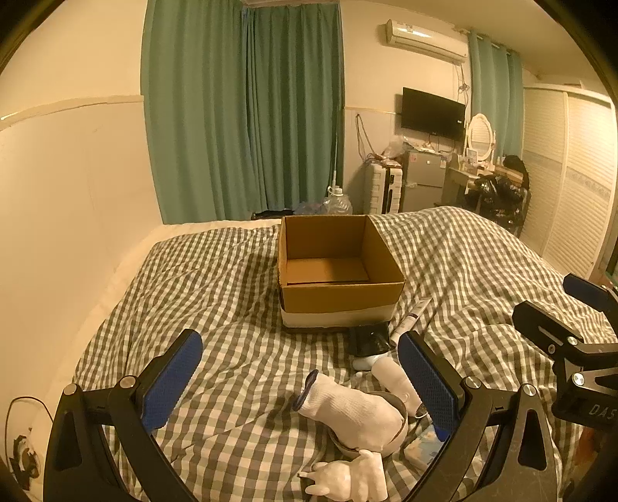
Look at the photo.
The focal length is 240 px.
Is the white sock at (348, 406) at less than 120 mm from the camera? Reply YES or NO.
NO

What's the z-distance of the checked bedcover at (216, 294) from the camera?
Approx. 426 mm

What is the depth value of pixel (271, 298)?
Approx. 445 mm

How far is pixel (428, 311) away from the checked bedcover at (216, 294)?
Approx. 391 mm

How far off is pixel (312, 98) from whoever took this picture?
Approx. 1945 mm

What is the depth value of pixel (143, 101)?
Approx. 605 mm

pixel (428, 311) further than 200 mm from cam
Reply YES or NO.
YES

